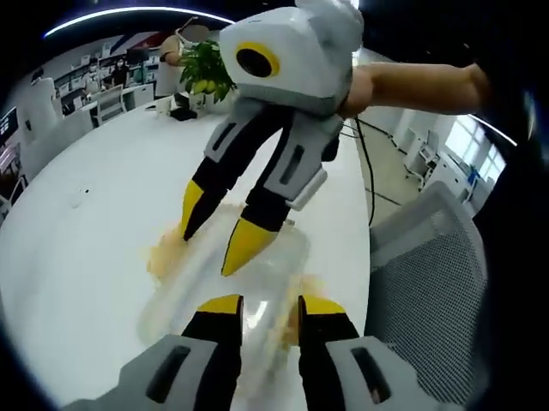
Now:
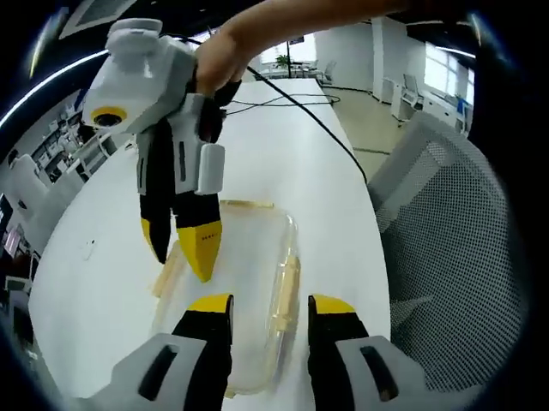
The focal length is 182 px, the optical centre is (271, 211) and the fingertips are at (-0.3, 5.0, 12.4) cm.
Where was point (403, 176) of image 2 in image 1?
[404, 233]
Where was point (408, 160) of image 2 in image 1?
[414, 220]
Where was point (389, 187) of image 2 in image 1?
[388, 238]
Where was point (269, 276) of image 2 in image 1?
[276, 287]
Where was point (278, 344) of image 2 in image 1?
[273, 351]
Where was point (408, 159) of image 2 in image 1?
[415, 220]
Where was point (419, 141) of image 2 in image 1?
[430, 208]
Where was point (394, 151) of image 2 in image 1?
[404, 208]
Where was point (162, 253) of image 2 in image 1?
[192, 230]
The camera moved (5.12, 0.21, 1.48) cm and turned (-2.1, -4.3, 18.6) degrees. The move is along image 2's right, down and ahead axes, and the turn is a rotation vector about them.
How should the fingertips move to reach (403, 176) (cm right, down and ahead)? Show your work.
Match in image 1: (404, 233)
Lens distortion: too large to triangulate
Depth ≈ 22.5 cm
Right of the camera ≈ 20.7 cm
Down from the camera ≈ -5.5 cm
Offset = (right, down, depth) − fingertips = (20.7, -5.5, 22.5) − (-0.3, 5.0, 12.4) = (21.0, -10.5, 10.1) cm
Between the fingers? no
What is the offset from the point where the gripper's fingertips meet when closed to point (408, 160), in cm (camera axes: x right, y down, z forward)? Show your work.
Match in image 1: (414, 220)
Lens distortion: too large to triangulate
Depth ≈ 20.4 cm
Right of the camera ≈ 20.4 cm
Down from the camera ≈ -7.6 cm
Offset = (right, down, depth) − fingertips = (20.4, -7.6, 20.4) − (-0.3, 5.0, 12.4) = (20.7, -12.6, 8.0) cm
Between the fingers? no
